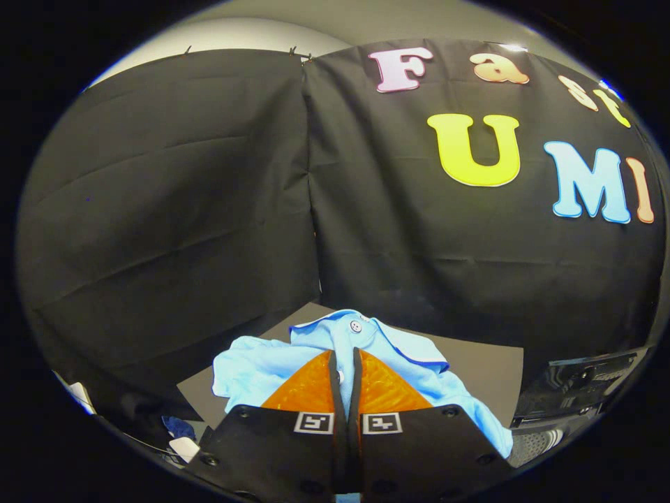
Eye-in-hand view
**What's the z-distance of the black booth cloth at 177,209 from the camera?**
21.0 inches

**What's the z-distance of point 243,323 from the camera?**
28.6 inches

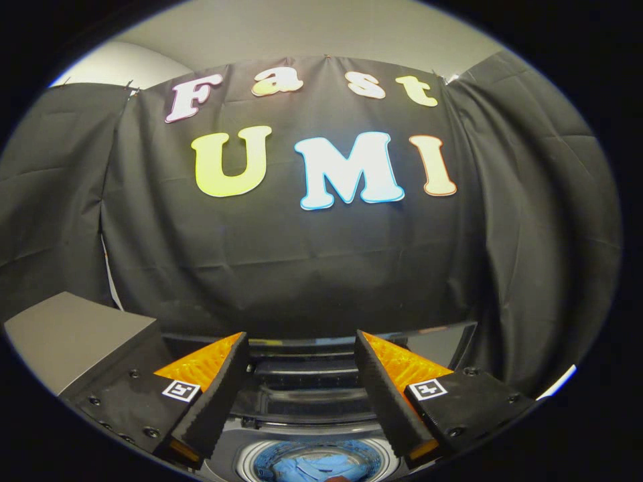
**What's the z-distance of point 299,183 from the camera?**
28.9 inches

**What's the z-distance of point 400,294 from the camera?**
29.9 inches

